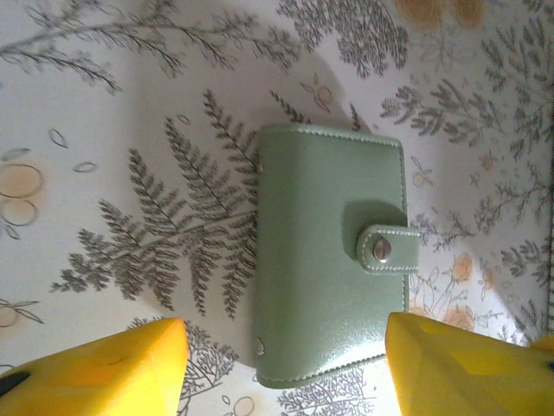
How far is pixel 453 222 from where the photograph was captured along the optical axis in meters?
0.201

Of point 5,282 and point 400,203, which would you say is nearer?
point 5,282

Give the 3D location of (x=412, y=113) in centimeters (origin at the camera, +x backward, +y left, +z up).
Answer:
(-18.5, -7.3, 5.2)

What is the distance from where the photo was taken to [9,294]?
4.22 inches

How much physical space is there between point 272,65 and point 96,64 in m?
0.069

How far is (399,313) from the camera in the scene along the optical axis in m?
0.088

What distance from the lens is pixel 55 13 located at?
0.366 ft

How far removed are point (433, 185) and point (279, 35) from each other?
0.118 meters

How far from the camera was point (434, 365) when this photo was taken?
0.065 m

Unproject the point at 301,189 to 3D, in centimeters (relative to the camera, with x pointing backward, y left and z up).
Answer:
(-13.4, -0.9, 0.8)

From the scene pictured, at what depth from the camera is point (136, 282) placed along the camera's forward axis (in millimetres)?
124

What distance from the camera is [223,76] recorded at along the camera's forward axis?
13.8 centimetres

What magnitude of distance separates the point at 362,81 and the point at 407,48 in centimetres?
3.9

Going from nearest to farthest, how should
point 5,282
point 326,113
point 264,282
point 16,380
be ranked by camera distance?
point 16,380
point 5,282
point 264,282
point 326,113

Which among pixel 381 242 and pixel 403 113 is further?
pixel 403 113

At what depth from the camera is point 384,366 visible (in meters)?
0.179

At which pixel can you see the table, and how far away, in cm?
(104, 104), 11.8 cm

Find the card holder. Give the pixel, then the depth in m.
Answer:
(325, 260), 0.138 m

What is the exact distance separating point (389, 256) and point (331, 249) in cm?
2.9
